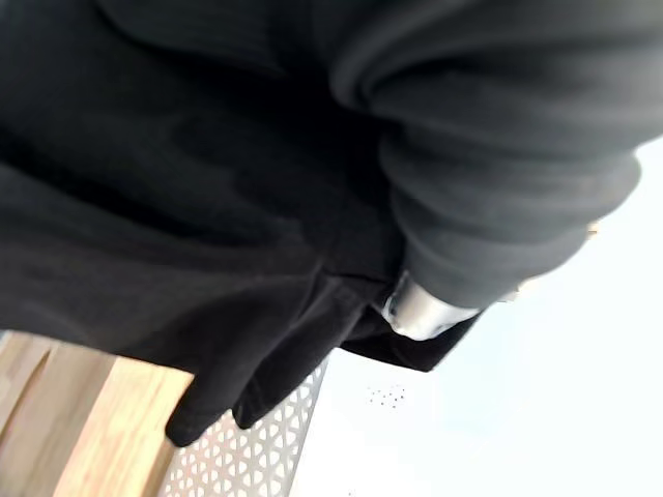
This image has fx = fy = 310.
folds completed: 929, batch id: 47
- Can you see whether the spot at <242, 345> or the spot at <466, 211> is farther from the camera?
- the spot at <242, 345>
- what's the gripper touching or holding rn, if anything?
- black fabric
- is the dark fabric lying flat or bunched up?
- bunched up
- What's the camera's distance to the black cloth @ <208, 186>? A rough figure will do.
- 8 centimeters
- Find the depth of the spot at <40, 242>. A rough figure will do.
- 8 centimeters
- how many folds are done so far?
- 929 folds are completed so far.
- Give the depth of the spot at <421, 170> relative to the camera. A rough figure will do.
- 6 centimeters
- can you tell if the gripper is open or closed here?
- No, the dark fabric covers too much of the view to tell.
